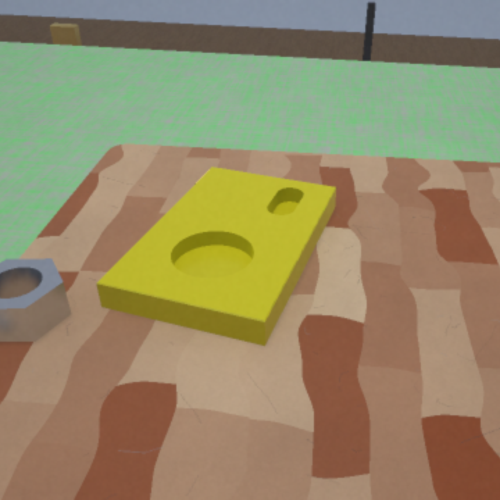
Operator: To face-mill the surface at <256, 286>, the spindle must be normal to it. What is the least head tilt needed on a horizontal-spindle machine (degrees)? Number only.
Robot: 90
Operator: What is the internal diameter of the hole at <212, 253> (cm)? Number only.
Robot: 4
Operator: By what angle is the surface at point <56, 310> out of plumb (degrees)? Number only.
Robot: 0
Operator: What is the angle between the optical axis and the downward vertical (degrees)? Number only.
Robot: 56
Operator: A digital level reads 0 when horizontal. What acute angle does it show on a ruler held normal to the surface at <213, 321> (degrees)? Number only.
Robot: 0
